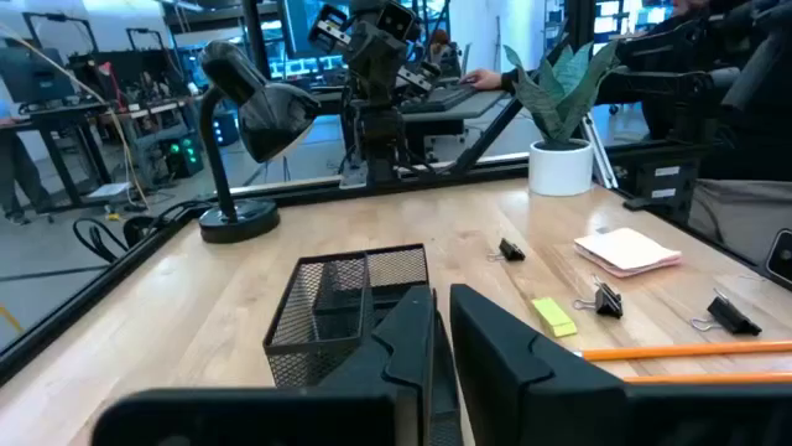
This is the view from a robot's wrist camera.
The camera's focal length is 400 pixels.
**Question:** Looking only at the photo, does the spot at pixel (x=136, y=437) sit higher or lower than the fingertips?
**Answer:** lower

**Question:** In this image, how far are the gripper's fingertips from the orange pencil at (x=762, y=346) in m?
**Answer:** 0.338 m

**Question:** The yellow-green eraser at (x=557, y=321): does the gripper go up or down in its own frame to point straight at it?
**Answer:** down

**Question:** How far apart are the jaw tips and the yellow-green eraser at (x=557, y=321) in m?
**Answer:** 0.285 m

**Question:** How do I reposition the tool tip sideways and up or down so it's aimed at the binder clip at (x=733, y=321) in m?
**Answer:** right: 0.261 m and down: 0.127 m

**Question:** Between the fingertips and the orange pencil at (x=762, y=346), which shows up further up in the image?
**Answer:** the fingertips

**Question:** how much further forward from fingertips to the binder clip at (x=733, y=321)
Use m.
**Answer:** 0.182 m

